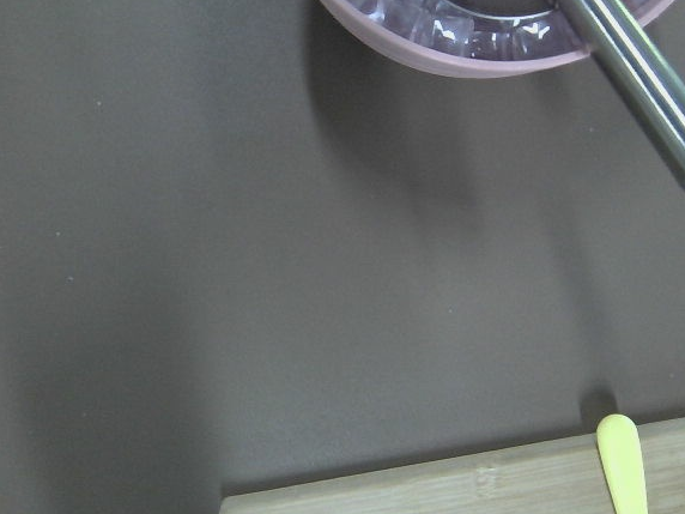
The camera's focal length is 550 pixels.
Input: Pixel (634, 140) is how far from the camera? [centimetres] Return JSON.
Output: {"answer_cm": 31.8}
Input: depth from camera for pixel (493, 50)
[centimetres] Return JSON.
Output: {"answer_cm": 24.5}
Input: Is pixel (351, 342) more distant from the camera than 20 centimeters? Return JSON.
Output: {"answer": true}
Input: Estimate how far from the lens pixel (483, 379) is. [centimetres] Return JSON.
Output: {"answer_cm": 31.6}
